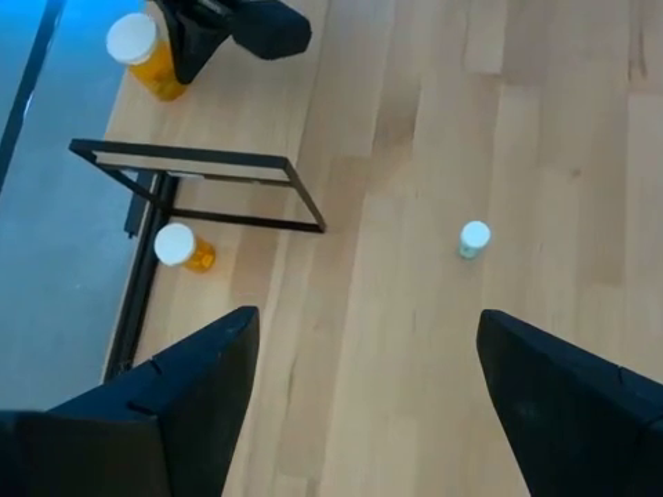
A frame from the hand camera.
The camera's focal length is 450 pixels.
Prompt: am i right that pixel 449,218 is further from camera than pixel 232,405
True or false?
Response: true

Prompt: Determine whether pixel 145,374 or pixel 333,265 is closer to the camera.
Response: pixel 145,374

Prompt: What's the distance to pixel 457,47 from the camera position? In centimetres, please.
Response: 56.3 centimeters

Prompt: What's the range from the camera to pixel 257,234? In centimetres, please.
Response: 53.8 centimeters

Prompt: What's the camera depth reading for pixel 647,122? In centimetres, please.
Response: 50.1 centimeters

